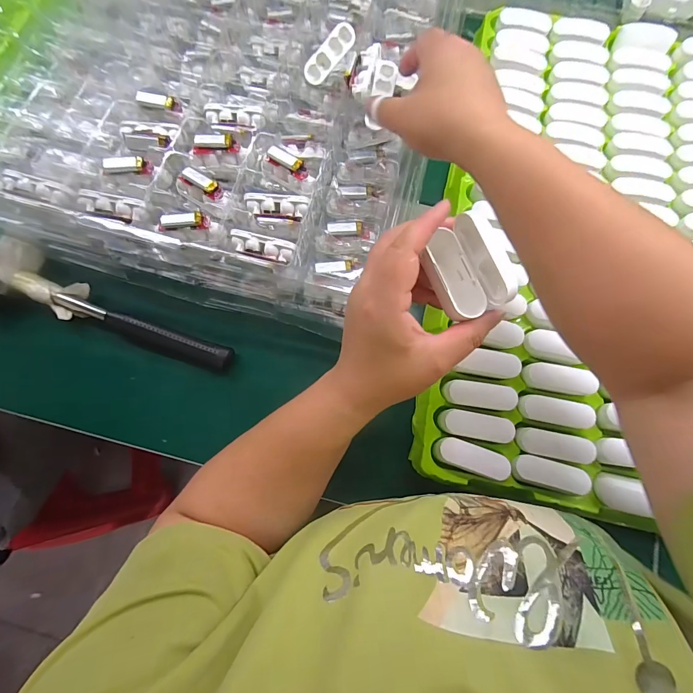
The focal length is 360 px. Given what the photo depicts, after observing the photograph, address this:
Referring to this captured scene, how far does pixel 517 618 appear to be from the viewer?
0.195 meters

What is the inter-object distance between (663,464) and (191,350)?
1.254 ft

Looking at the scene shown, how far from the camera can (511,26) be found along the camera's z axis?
16.77 inches

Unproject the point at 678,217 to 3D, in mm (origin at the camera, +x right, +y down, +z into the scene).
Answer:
(351, -136, 376)

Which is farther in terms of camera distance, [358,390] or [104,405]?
[104,405]

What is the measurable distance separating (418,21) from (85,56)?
1.230ft

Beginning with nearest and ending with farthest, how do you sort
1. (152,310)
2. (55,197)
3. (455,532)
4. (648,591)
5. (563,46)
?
1. (648,591)
2. (455,532)
3. (55,197)
4. (152,310)
5. (563,46)

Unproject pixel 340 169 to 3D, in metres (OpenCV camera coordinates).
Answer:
(-0.006, -0.186, 0.374)

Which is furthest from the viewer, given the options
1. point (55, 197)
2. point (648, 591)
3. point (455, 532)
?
point (55, 197)

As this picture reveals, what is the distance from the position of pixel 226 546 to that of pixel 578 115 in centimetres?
55.7

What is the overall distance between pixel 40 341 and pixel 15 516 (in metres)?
0.315

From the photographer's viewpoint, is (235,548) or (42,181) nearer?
(235,548)

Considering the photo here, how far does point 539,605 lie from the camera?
19.4 centimetres

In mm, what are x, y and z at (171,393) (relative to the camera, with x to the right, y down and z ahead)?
(-180, 49, 367)

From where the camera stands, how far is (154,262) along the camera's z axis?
13.75 inches

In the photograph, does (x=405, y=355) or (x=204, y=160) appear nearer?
(x=405, y=355)

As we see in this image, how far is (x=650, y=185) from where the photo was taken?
15.11 inches

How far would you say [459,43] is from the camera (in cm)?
25.9

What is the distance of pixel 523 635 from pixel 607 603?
47 mm

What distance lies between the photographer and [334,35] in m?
0.346

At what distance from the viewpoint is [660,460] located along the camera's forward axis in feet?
0.687

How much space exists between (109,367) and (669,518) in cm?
47.6

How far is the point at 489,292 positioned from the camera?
0.240 m
